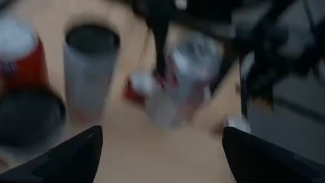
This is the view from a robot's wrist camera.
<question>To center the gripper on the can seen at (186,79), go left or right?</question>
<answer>right</answer>
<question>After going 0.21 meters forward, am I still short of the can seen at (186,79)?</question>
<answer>Nope.</answer>
